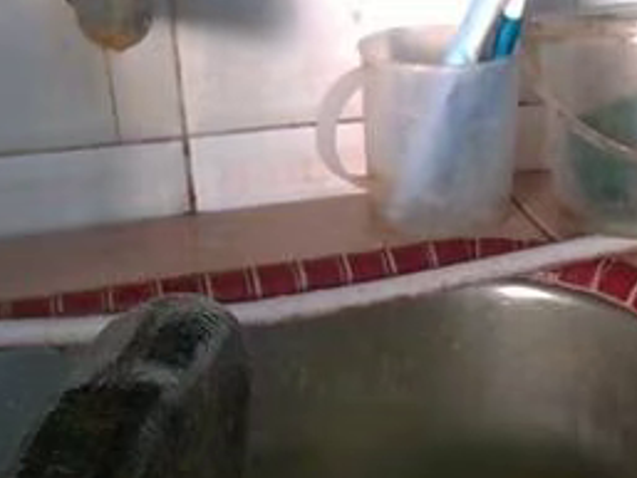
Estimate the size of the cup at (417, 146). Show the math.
True size ≈ 9.1 cm
Edge pixels: (417, 28), (417, 234)
Apparent size = 234 - 28 = 206 px
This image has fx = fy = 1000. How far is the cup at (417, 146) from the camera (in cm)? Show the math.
Distance from the camera = focal length * true size / apparent size = 1000 * 9.1 / 206 = 44.2 cm
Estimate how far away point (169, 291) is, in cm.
40.2
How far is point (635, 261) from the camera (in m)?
0.42
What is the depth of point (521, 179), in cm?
45.9
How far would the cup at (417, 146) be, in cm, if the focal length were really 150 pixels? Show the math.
Distance from the camera = focal length * true size / apparent size = 150 * 9.1 / 206 = 6.6 cm
